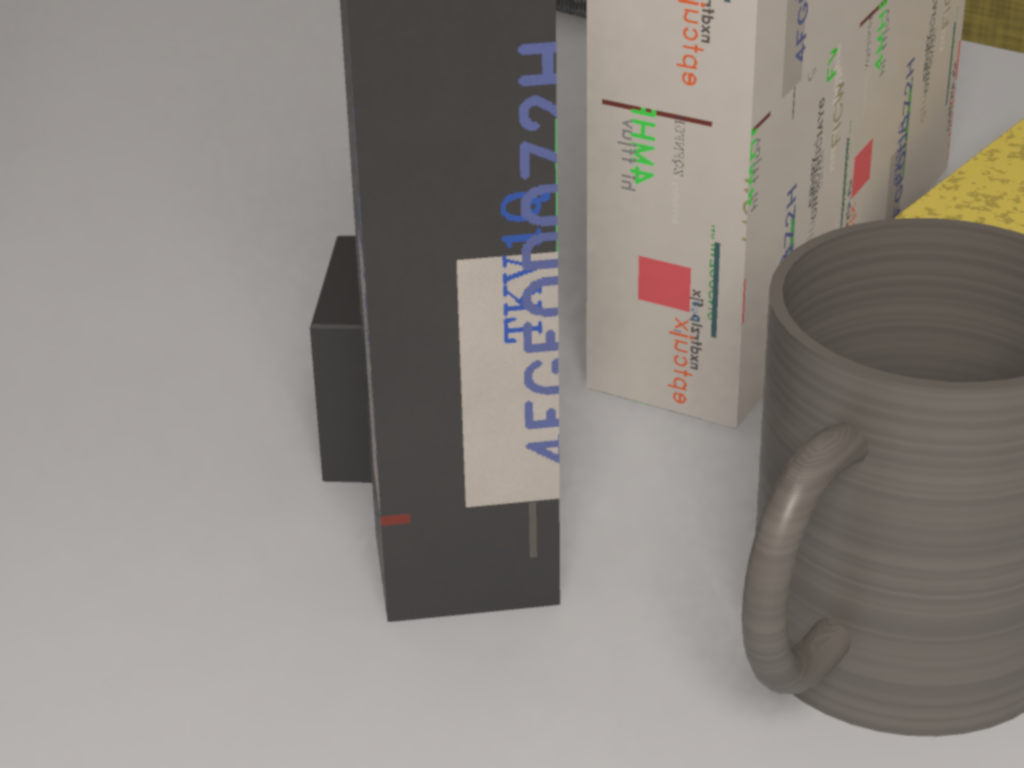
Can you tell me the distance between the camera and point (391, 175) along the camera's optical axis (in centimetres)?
45.8

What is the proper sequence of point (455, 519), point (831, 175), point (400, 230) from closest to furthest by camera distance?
point (400, 230), point (455, 519), point (831, 175)

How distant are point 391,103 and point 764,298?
0.583ft

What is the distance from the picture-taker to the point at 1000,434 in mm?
441

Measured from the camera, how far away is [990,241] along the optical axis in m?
0.495

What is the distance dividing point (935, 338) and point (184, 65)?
414 millimetres

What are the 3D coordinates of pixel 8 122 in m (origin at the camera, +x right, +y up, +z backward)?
(-0.194, 0.101, -0.788)

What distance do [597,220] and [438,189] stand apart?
131mm

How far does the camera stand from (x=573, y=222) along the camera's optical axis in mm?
710

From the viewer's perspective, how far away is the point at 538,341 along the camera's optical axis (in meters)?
0.487

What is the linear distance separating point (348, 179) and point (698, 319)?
20.0cm

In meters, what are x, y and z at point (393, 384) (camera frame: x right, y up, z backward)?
(-0.028, 0.000, -0.488)

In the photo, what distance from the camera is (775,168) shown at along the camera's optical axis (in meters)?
0.572

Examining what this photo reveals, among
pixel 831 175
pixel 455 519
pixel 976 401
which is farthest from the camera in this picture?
pixel 831 175

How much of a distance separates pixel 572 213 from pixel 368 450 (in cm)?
17.4

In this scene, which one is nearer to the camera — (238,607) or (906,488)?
(906,488)

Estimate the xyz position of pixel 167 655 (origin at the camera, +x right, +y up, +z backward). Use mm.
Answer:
(-87, -69, -517)

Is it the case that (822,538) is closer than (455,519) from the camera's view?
Yes

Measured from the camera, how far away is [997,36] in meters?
1.104

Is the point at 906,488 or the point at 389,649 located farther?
the point at 389,649

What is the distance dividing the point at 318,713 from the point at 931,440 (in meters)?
0.163

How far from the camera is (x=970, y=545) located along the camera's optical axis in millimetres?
456

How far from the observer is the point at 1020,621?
1.555 ft
